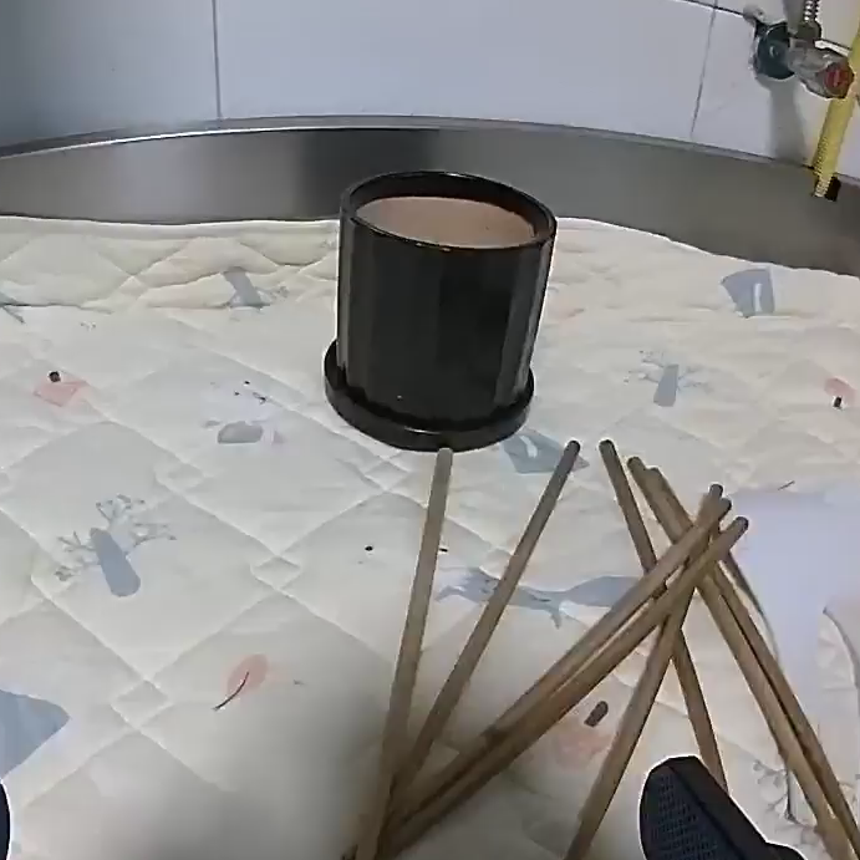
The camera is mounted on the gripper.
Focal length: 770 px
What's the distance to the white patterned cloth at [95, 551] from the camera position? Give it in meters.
The camera is 0.330 m from the white patterned cloth at [95, 551].

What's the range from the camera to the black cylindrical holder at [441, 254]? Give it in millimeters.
Roughly 305 mm from the viewpoint.

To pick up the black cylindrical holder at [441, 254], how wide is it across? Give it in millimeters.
Close to 95 mm.

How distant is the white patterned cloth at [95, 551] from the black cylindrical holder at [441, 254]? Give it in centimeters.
Best guess: 19.8 cm.

